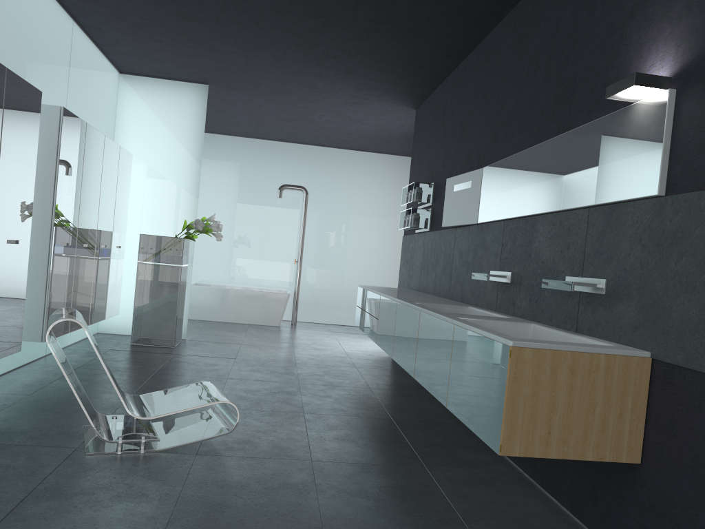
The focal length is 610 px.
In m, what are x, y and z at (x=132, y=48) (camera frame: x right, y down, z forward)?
(-2.76, -2.87, 7.65)

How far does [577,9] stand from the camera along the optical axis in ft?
13.8

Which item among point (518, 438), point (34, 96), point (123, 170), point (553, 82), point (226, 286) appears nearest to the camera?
point (518, 438)

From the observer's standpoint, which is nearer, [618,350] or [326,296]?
[618,350]

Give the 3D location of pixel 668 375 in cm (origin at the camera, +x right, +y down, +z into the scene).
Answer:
(150, 47, 290)

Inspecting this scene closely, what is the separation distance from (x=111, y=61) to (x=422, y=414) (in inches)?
248

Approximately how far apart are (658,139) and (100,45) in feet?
22.8

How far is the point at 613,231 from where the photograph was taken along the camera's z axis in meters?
3.46

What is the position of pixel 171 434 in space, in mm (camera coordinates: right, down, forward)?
(-1292, 1118, 4365)

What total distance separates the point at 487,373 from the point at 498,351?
0.18 metres

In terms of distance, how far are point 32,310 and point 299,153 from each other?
802 centimetres

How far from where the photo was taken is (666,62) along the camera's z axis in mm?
3138

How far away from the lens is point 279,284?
13.0m

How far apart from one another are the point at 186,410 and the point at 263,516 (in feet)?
3.85

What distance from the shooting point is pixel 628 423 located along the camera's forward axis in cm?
302

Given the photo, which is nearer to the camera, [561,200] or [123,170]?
[561,200]

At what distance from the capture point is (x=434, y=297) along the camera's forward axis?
6.62 metres

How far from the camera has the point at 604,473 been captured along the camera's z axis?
3362 mm

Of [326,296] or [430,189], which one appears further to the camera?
[326,296]

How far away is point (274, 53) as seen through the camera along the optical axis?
7.32 m

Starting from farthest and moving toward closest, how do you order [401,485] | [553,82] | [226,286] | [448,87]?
[226,286]
[448,87]
[553,82]
[401,485]

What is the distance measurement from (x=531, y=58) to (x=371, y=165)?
27.2ft

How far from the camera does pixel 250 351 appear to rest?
28.1ft
